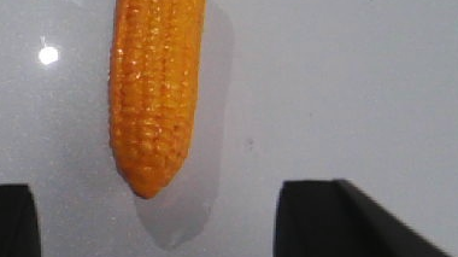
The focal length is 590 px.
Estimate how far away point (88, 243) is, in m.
0.268
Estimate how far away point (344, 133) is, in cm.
28.4
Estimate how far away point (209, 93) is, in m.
0.299
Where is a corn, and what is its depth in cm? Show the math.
Pixel: (159, 57)
Endpoints: (109, 57), (201, 66)
Apparent size = √((201 - 109)² + (66 - 57)²) = 92 px
Real size ≈ 4.2 cm
Distance = focal length × real size / apparent size = 590 × 4.2 / 92 = 26.9 cm
